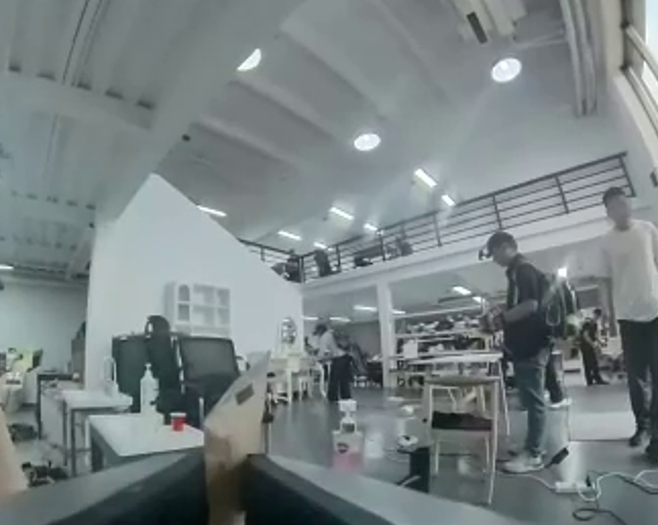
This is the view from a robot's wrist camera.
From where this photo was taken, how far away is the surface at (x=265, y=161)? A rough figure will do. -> Along the camera's viewing axis, the surface at (x=265, y=161) is 25 feet out.
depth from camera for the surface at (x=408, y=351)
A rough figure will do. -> Along the camera's viewing axis, the surface at (x=408, y=351) is 18 feet out.
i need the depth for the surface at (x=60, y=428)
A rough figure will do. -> The surface at (x=60, y=428) appears at a camera distance of 6 feet.
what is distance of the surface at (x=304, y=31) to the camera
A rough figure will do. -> From where the picture was taken, the surface at (x=304, y=31) is about 15 feet away.
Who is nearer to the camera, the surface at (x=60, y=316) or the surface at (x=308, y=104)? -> Looking at the surface at (x=60, y=316) and the surface at (x=308, y=104), the camera sits closer to the surface at (x=60, y=316).
